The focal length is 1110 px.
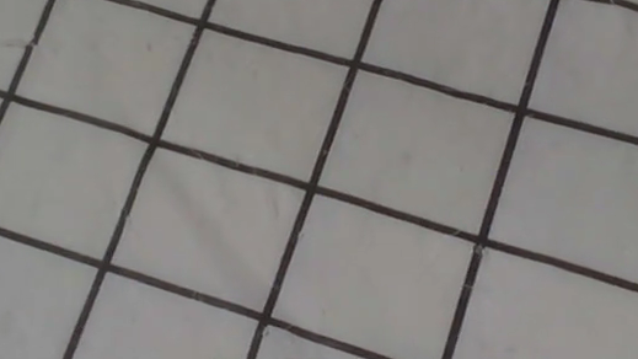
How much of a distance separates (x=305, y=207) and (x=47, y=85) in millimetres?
88

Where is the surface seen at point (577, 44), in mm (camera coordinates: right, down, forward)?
(73, -38, 325)

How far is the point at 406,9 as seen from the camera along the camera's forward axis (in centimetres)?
33.2

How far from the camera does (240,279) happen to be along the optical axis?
1.007 ft

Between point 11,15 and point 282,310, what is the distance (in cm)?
12.6

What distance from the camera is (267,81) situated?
0.326m

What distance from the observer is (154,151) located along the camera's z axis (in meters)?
0.321

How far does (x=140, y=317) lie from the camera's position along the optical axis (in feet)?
1.000

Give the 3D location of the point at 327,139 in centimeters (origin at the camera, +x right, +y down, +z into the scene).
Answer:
(0.2, -1.1, 32.0)

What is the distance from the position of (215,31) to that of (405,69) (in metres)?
0.058

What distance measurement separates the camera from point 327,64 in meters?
0.327

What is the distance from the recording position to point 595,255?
0.999 ft

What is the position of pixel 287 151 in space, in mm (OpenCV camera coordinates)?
(-9, -8, 319)

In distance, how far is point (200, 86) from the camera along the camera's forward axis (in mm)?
327

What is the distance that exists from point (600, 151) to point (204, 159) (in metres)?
0.110

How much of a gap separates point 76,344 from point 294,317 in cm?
6.0

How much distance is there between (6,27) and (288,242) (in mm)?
112

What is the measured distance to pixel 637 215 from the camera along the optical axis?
30.8 centimetres
